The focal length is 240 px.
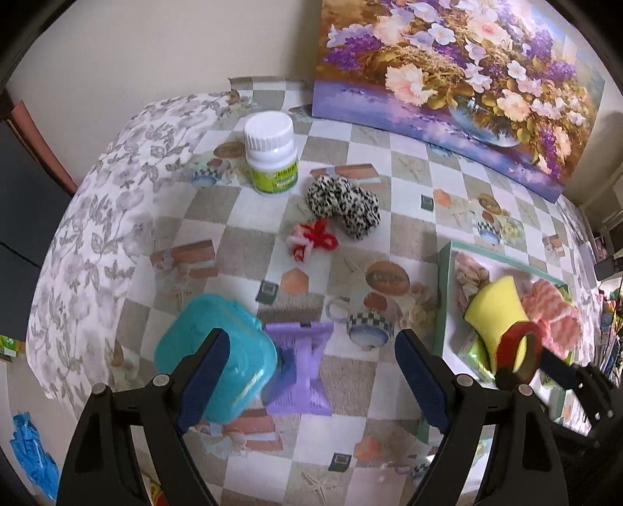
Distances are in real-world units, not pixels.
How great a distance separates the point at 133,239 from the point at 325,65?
0.396 metres

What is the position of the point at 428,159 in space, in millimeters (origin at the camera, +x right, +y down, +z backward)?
(197, -181, -333)

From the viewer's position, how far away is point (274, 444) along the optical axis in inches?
7.68

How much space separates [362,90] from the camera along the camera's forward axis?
0.996ft

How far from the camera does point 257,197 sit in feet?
0.975

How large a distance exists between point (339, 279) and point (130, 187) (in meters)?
0.379

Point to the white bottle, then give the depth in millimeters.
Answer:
(271, 156), 226 millimeters

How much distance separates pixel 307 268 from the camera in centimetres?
26.5

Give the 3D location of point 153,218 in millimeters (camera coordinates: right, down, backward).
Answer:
(-226, -71, -286)

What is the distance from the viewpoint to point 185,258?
0.870 ft

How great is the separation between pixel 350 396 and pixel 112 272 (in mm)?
349

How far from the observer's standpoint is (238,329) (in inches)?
6.09

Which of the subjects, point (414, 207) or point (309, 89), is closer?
point (414, 207)

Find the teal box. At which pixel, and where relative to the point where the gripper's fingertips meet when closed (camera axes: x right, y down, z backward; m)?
(247, 356), offset (-0.042, 0.025, -0.018)

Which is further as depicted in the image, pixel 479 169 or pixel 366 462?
pixel 479 169

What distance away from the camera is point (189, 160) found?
32.5 centimetres

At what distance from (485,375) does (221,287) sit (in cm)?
32.0

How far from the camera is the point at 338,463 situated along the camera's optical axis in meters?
0.187

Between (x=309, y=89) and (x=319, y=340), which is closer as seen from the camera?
(x=319, y=340)
